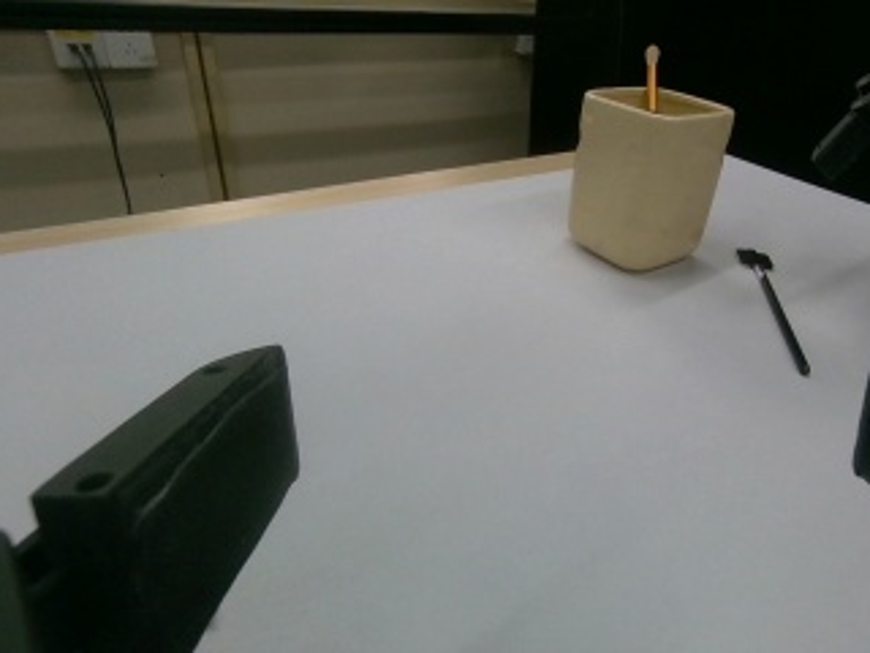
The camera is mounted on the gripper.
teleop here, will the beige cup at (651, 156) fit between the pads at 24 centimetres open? Yes.
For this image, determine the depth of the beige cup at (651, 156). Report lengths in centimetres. 37.5 centimetres.
